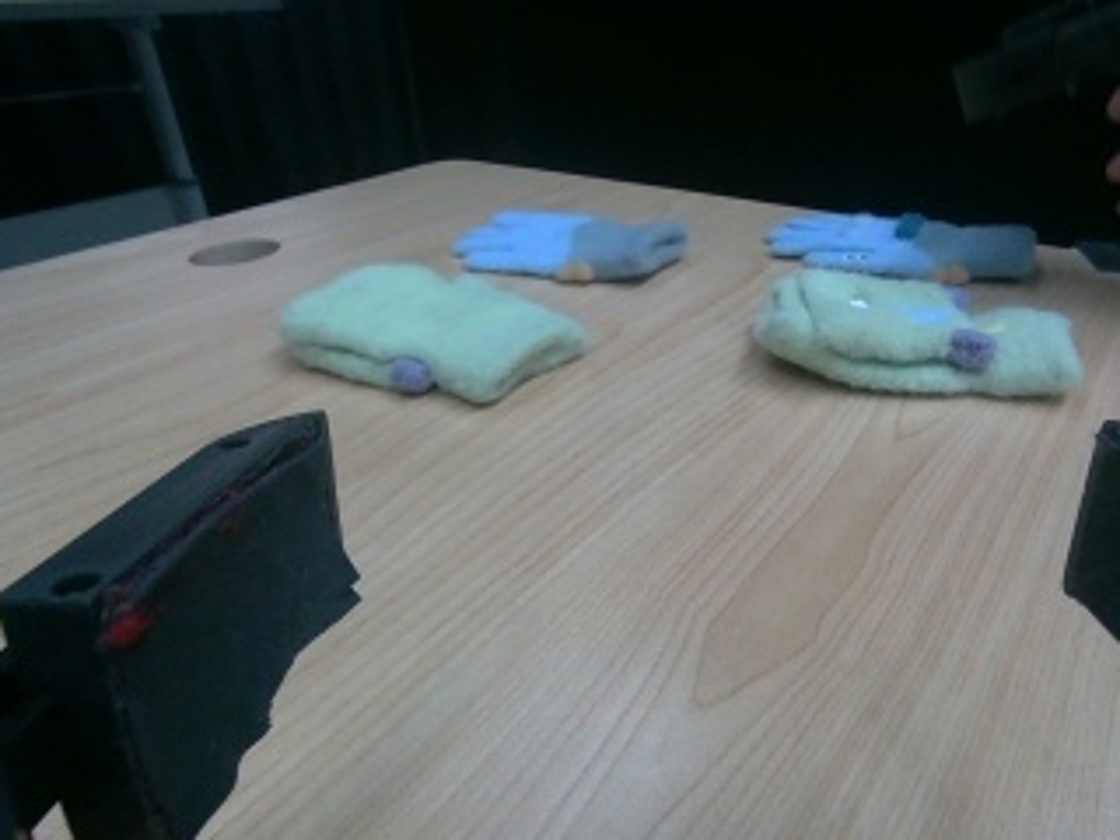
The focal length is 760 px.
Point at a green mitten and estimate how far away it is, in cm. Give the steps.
Position in the image: (407, 330)
Opposite edges: (288, 304), (566, 360)
Size in pixels = √((566 - 288)² + (360 - 304)²) = 284 px
Real size ≈ 11.5 cm
Depth = focal length · real size / size in pixels = 760 · 11.5 / 284 = 30.8 cm
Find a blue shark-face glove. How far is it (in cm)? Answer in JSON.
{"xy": [565, 246], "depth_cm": 40.1}
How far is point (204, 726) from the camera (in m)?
0.069
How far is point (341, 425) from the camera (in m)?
0.266
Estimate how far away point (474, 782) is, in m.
0.147
